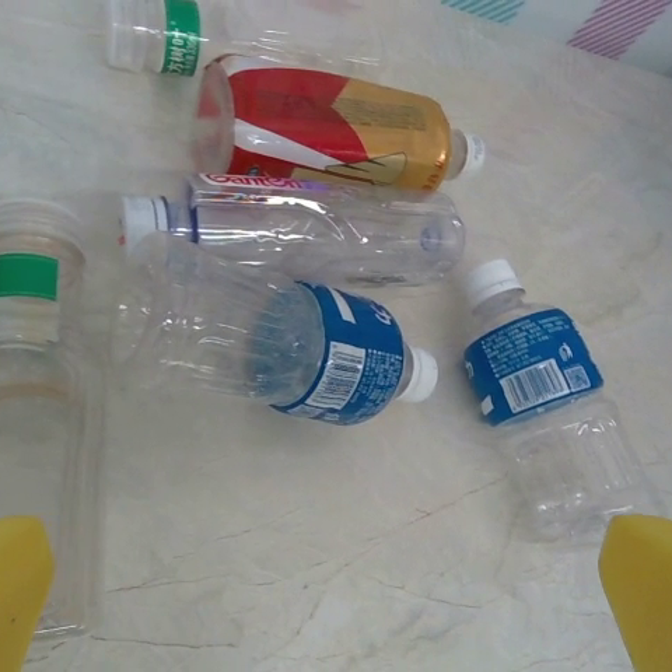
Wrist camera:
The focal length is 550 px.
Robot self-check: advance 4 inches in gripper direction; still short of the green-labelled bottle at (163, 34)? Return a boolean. True
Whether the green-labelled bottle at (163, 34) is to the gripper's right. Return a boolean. False
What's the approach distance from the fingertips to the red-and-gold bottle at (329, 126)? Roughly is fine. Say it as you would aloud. Nine inches.
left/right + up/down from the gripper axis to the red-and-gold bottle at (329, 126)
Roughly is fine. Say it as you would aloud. Right by zero inches, up by two inches.
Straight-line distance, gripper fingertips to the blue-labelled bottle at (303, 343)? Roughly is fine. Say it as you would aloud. Five inches.
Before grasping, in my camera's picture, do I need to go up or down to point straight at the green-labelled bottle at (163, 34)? Up.
